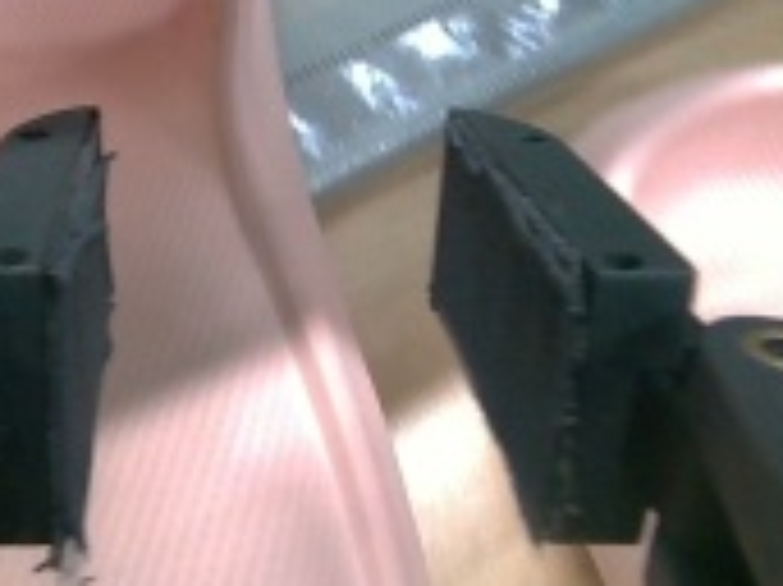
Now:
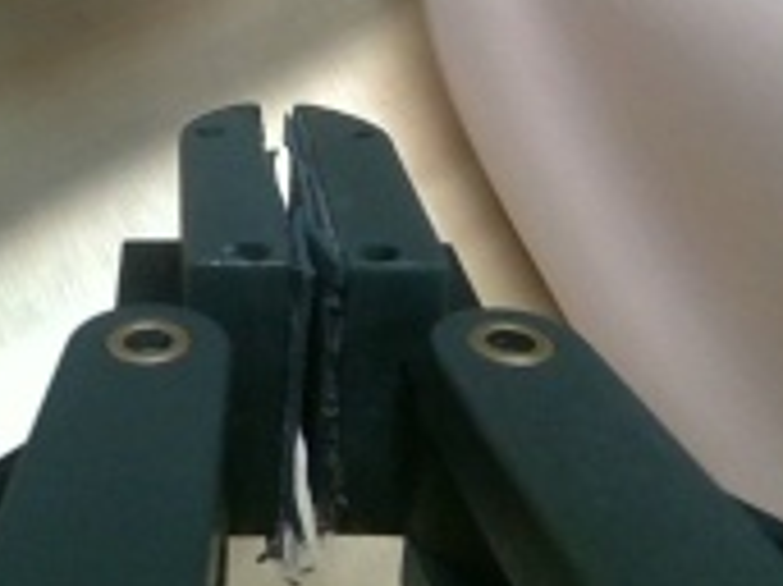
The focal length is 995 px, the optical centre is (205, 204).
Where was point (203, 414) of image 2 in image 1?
on the gripper
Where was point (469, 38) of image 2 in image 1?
hidden
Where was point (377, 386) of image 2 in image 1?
on the gripper
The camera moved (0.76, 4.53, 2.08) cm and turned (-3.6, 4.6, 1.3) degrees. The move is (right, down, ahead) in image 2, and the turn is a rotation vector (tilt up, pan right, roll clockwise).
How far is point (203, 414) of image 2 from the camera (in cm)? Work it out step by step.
Match in image 1: it moves with the camera, so can't triangulate
Estimated depth ≈ 6.7 cm
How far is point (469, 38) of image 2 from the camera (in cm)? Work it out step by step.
Match in image 1: hidden, so can't triangulate
Estimated depth ≈ 14.1 cm
